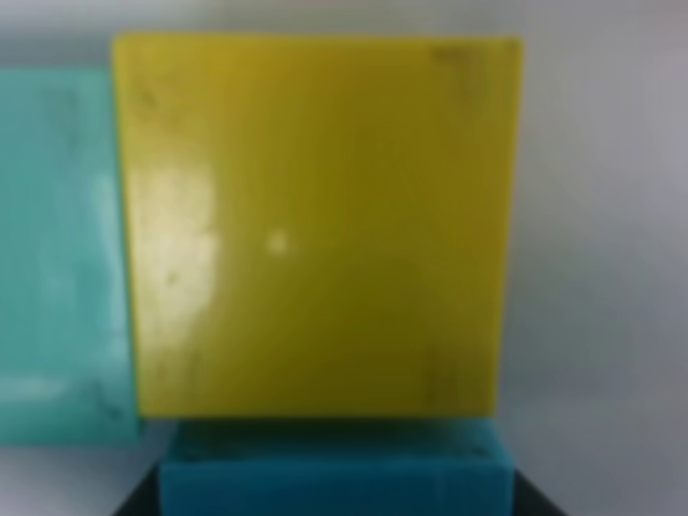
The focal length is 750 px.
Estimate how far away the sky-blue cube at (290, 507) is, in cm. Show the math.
Actual size ≈ 4.2 cm
Opposite edges: (160, 507), (512, 507)
Size in pixels = 512 - 160 = 352 px
Depth = focal length * actual size / size in pixels = 750 * 4.2 / 352 = 8.9 cm
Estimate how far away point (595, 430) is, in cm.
12.6
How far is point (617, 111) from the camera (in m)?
0.114
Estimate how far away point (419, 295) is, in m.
0.083
